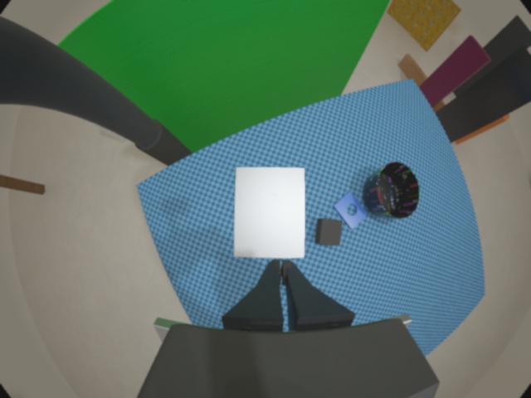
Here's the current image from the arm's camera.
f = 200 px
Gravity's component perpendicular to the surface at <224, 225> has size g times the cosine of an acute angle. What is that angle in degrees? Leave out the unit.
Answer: 0
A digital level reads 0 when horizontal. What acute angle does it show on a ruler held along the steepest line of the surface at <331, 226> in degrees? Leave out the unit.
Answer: 0
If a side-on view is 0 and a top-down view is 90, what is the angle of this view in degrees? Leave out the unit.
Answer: 83
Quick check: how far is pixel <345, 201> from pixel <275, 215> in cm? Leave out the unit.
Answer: 15.8
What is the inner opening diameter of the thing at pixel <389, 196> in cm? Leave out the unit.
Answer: 11.6
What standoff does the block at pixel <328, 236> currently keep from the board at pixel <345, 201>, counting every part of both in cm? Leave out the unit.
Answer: 1.4
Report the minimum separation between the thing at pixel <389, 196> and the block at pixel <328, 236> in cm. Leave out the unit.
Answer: 7.5
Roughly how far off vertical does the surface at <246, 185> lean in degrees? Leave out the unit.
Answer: 90
